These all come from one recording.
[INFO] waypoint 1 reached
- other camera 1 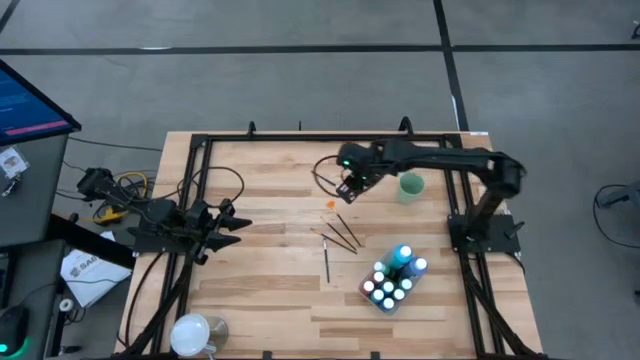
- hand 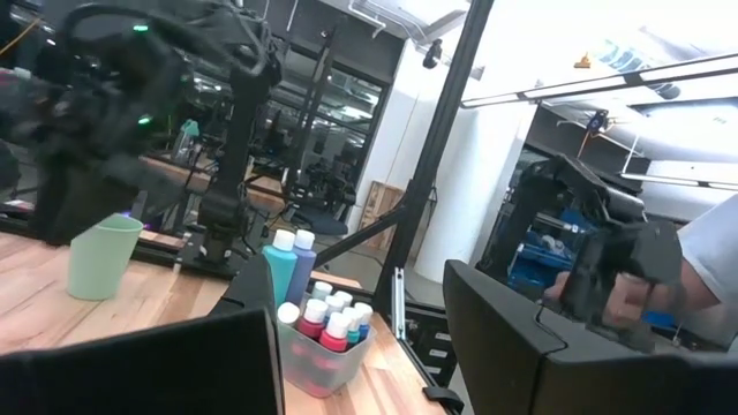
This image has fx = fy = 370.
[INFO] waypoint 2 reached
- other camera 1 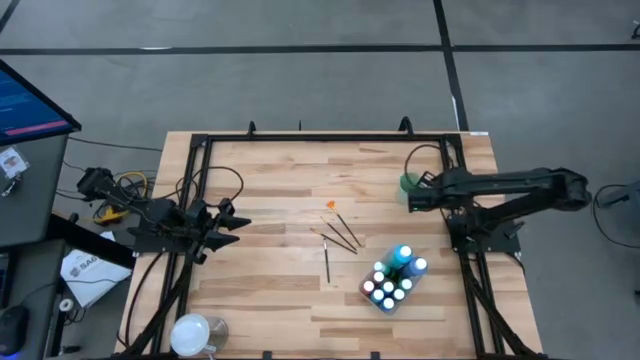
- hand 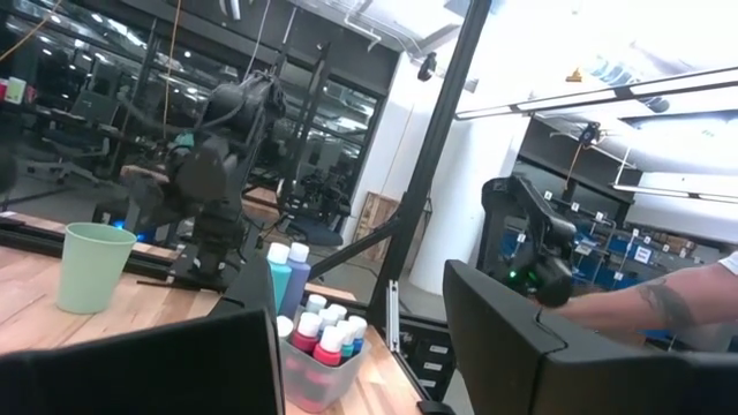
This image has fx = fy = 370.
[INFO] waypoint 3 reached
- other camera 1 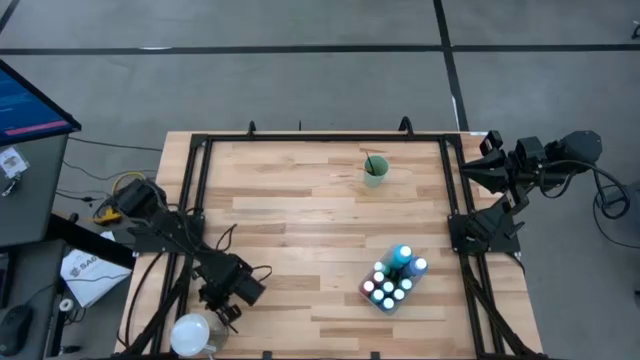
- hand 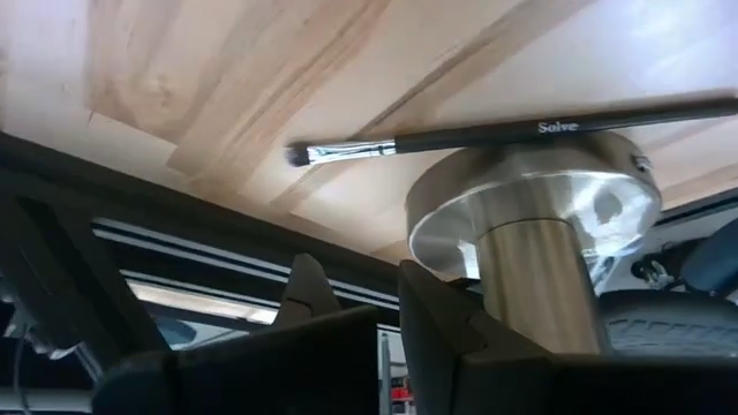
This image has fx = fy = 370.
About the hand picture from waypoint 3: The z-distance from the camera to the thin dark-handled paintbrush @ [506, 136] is 12 cm.
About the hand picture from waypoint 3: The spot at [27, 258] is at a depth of 11 cm.
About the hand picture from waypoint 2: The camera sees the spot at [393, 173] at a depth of 413 cm.
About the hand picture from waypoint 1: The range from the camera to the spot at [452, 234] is 394 cm.
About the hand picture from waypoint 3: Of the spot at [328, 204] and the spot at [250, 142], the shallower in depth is the spot at [250, 142].
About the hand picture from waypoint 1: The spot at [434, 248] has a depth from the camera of 407 cm.
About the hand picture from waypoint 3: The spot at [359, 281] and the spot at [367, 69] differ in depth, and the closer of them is the spot at [367, 69].
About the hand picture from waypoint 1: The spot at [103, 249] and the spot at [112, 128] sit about 26 cm from each other.
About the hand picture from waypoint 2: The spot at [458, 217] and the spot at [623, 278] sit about 208 cm from each other.
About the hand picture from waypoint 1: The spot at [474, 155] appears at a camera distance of 391 cm.
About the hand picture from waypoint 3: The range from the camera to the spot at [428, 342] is 8 cm.
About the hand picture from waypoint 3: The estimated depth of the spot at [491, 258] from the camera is 15 cm.
